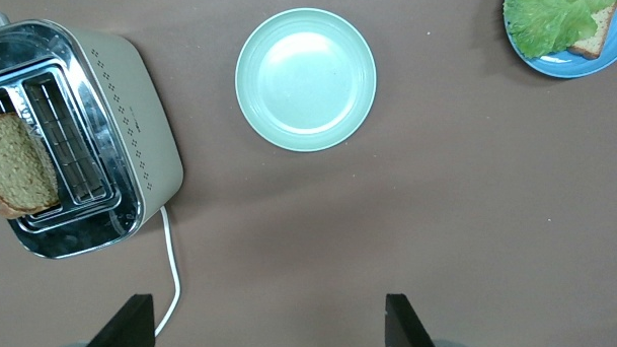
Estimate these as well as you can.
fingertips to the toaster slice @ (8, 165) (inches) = left by 11 / up by 1 / forward by 9
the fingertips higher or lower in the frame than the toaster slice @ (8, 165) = lower
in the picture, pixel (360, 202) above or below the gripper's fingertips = above
